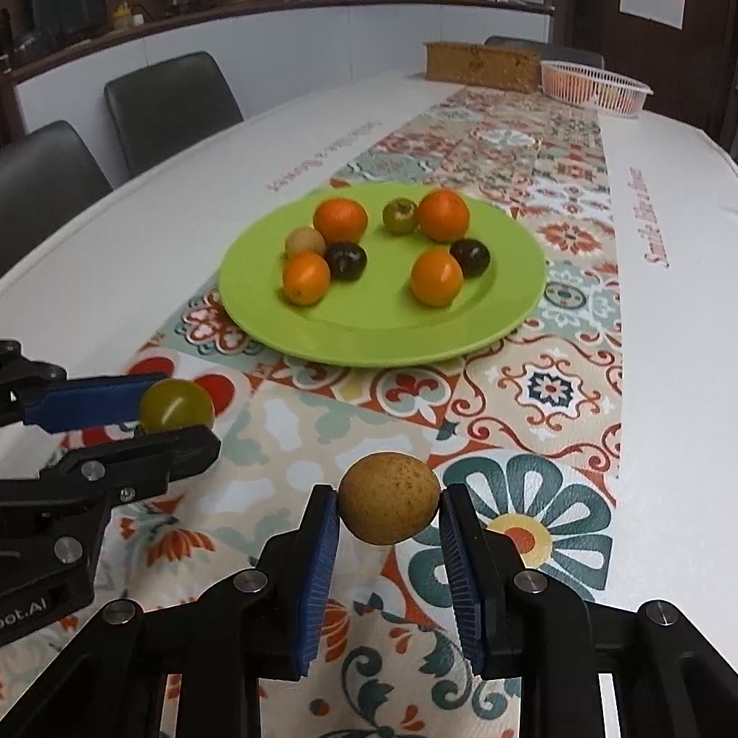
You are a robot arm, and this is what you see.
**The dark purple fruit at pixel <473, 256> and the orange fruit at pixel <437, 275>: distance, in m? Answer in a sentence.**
The segment joining the dark purple fruit at pixel <473, 256> and the orange fruit at pixel <437, 275> has a length of 0.038 meters.

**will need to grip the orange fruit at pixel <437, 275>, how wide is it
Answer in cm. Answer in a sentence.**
Width-wise, the orange fruit at pixel <437, 275> comes in at 3.3 centimeters.

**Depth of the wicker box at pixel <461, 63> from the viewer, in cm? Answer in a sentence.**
The wicker box at pixel <461, 63> sits 81.8 centimeters from the camera.

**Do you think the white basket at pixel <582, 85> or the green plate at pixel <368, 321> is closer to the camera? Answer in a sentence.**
Checking the white basket at pixel <582, 85> against the green plate at pixel <368, 321>, the one with less depth is the green plate.

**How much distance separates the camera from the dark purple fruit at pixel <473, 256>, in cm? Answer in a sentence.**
From where the picture was taken, the dark purple fruit at pixel <473, 256> is about 27.6 centimeters away.

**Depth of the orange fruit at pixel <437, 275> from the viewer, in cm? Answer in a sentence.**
Seen from the camera, the orange fruit at pixel <437, 275> lies at a depth of 25.6 centimeters.

